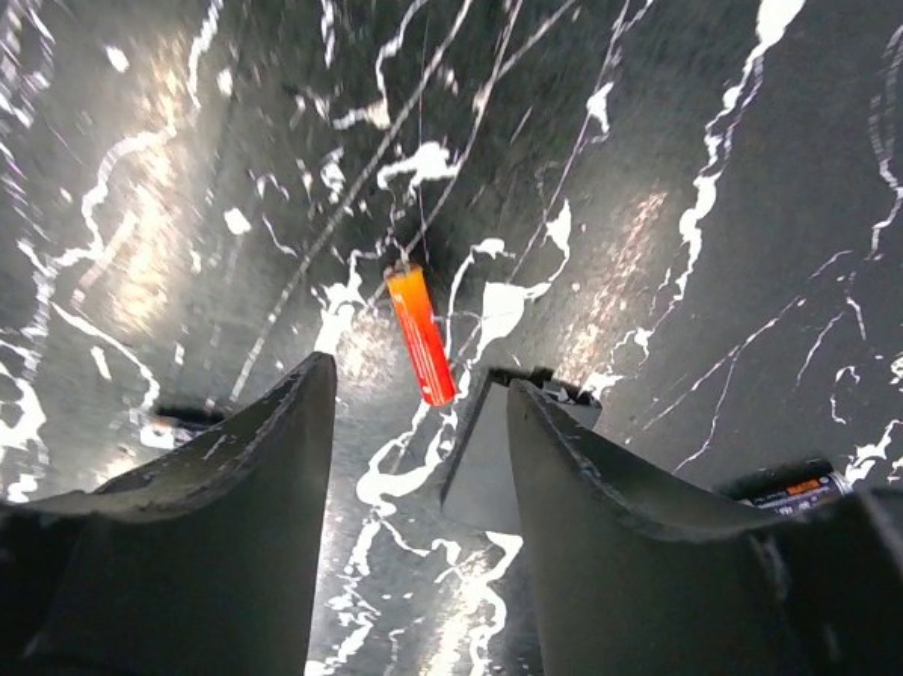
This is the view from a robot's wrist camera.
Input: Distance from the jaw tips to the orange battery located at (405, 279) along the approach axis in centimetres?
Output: 3.3
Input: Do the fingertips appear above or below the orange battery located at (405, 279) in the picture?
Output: below
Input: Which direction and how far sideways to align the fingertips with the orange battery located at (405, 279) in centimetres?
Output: 0.4 left
